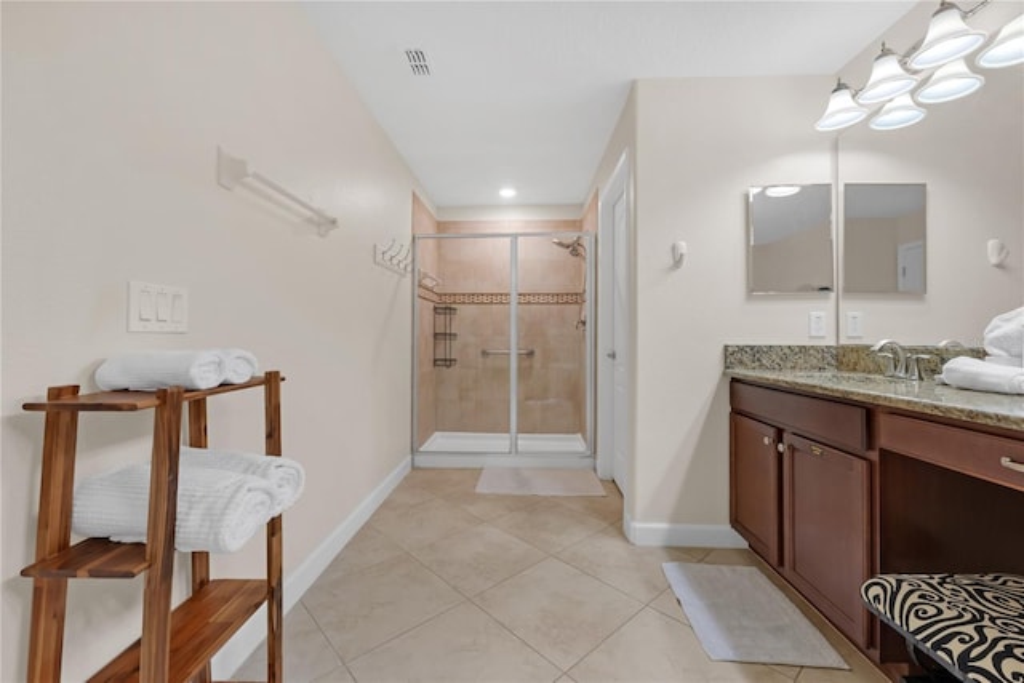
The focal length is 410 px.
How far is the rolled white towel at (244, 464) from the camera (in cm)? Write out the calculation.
Edge pixels: (183, 447), (298, 499)
Actual span ≈ 29.2 cm
Span in pixels = √((298 - 183)² + (499 - 447)²) = 126 px
Distance from the camera = focal length × actual span / span in pixels = 410 × 29.2 / 126 = 95.0 cm
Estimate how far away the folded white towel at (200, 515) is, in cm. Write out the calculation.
Edge pixels: (76, 489), (279, 512)
Actual span ≈ 38.5 cm
Span in pixels = √((279 - 76)² + (512 - 489)²) = 204 px
Distance from the camera = focal length × actual span / span in pixels = 410 × 38.5 / 204 = 77.4 cm
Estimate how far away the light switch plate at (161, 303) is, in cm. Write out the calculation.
Edge pixels: (127, 306), (188, 306)
Actual span ≈ 15.1 cm
Span in pixels = 188 - 127 = 61 px
Distance from the camera = focal length × actual span / span in pixels = 410 × 15.1 / 61 = 101.5 cm
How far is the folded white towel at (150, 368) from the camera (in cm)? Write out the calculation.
Edge pixels: (93, 373), (223, 369)
Actual span ≈ 26.5 cm
Span in pixels = √((223 - 93)² + (373 - 369)²) = 130 px
Distance from the camera = focal length × actual span / span in pixels = 410 × 26.5 / 130 = 83.6 cm
